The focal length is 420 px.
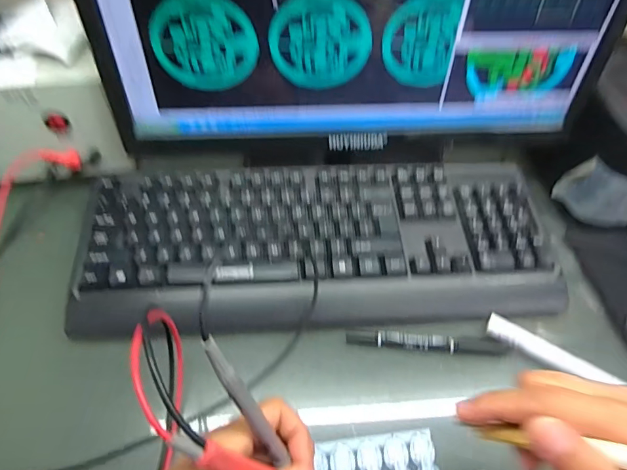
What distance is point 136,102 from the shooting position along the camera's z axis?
14.39 inches

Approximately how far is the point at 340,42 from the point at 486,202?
0.207m

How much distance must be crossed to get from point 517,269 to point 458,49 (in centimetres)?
20.1

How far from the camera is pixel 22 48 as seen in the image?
1.247 feet

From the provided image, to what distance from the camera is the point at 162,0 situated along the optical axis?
0.313m

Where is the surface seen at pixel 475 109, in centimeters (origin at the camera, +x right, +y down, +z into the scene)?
(15.2, -11.8, 39.5)

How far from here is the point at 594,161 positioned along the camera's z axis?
40.2 cm

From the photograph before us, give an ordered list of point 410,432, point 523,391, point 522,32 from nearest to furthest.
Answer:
point 523,391, point 410,432, point 522,32

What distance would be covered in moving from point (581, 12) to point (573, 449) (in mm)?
334

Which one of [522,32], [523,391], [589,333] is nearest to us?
[523,391]

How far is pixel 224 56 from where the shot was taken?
1.130 feet

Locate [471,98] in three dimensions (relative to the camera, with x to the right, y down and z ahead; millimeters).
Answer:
(146, -126, 387)

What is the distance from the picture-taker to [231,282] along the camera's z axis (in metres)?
0.359

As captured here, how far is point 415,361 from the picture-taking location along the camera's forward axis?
35.3 centimetres

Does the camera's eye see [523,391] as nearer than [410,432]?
Yes

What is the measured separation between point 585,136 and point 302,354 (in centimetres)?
33.9

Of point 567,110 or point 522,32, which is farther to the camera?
point 567,110

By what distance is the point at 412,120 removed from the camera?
1.315 feet

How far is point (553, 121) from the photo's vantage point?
0.411 m

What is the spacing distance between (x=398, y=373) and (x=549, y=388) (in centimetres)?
15.2

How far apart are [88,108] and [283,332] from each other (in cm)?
28.1

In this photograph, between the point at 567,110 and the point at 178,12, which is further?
the point at 567,110

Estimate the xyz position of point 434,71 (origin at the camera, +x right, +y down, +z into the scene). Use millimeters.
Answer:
(106, -143, 367)
